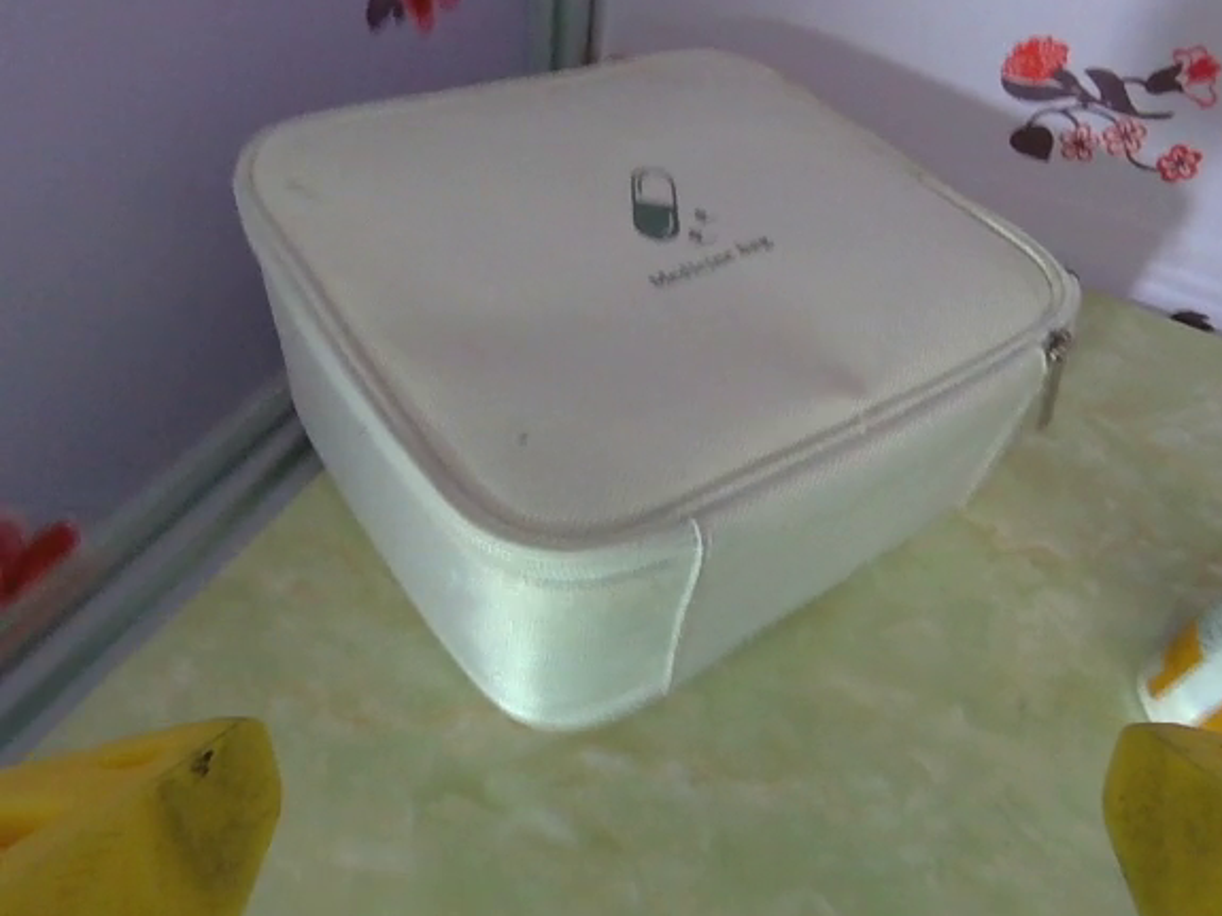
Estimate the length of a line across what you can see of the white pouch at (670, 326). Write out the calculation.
Actual size: about 23.8 cm
Edges: (514, 82), (834, 584)
Size in the image = sqrt((834 - 514)^2 + (584 - 82)^2) = 595 px
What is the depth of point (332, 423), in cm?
27.0
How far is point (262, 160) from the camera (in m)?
0.284
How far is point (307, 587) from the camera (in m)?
0.285
